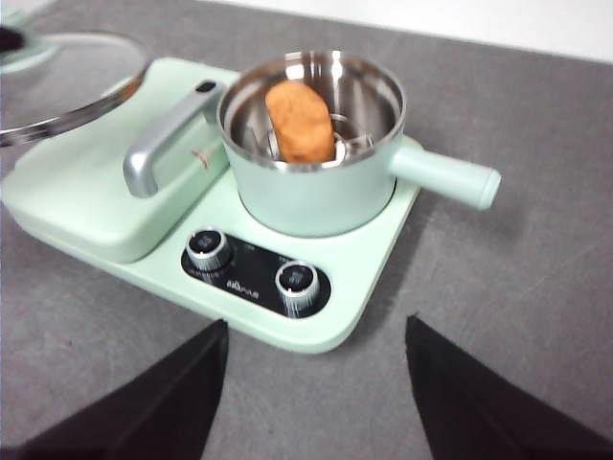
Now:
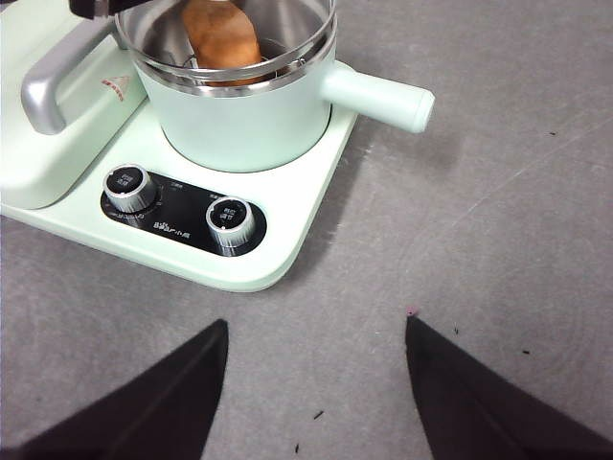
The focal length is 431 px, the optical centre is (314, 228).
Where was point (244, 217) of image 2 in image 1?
[310, 281]
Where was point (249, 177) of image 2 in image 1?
[316, 243]
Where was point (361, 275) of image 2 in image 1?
hidden
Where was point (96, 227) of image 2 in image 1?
[174, 282]
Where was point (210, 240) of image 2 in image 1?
[277, 301]
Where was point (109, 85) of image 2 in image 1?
[197, 156]
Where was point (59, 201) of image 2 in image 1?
[145, 257]
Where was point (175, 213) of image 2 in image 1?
[247, 273]
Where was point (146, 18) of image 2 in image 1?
[234, 100]
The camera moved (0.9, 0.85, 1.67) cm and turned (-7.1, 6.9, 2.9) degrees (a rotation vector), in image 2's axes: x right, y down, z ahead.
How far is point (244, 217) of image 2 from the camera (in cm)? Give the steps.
In image 1: (310, 281)
Lens distortion: small
Without the rotation = (310, 281) rotated by (7.1, -6.9, -2.9) degrees = (259, 229)
Shift in x = 259 - 244 = 15 px
Pixels from centre = 259 - 314 = -55 px
Depth = (focal length * move right - pixels from centre * move ahead) / shift = (431 * 0.9 - (-55) * 1.67) / 15 = (387.9 - (-91.85)) / 15 = 479.75 / 15 = 32.0 cm
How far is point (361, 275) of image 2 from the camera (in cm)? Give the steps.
In image 1: hidden, so can't triangulate
Estimated depth ~ 36.8 cm
